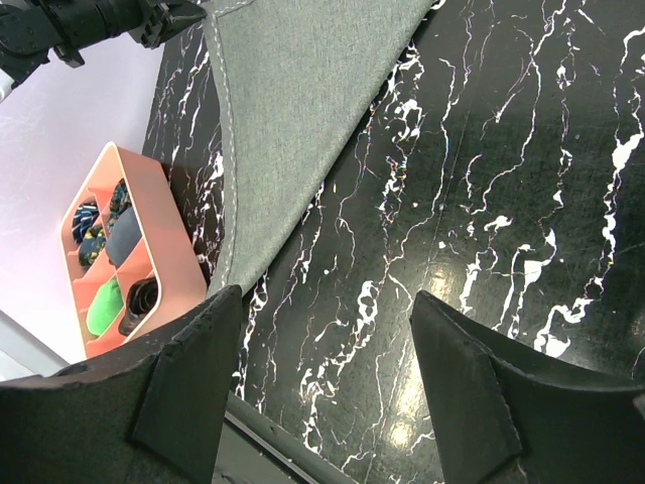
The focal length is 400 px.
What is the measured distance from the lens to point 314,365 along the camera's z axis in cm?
44.6

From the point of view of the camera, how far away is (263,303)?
50.3 centimetres

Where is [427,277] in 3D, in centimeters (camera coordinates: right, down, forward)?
(9.6, 3.0, 37.5)

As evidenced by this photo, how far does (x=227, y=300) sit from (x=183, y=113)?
608 mm

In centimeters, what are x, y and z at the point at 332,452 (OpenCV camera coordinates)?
(0.6, 22.2, 42.2)

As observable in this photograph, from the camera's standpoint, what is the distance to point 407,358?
0.381 metres

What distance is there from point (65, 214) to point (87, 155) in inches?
4.51

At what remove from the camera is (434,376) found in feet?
0.386

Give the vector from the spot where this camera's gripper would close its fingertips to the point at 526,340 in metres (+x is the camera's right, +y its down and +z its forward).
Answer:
(0.165, 0.057, 0.171)

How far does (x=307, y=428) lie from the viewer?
1.457 ft

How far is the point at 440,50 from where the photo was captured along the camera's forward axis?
1.270ft

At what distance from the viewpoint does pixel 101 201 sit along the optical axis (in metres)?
0.665

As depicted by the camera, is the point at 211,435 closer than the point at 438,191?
Yes

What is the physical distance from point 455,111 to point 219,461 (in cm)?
51.4

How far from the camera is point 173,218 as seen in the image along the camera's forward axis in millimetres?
608

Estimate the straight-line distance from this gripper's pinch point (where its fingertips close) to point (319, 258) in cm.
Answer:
30.5

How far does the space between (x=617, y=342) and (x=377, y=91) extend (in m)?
0.319

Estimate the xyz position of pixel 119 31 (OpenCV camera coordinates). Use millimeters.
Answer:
(-256, -265, 482)

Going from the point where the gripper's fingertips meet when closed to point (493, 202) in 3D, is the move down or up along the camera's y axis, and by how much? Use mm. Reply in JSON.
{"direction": "up", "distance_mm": 58}

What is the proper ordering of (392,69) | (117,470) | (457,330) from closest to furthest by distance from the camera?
1. (117,470)
2. (457,330)
3. (392,69)

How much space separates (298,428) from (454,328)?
0.402 m

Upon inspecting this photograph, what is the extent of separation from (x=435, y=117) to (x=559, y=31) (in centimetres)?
11.8

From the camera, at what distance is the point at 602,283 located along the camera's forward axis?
29.2 cm

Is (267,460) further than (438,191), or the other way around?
(267,460)

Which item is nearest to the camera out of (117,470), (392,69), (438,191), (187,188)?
(117,470)

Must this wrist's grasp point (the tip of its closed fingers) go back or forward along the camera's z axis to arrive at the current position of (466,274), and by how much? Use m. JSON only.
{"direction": "forward", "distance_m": 0.205}

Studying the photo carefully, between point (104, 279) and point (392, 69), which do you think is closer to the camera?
point (392, 69)
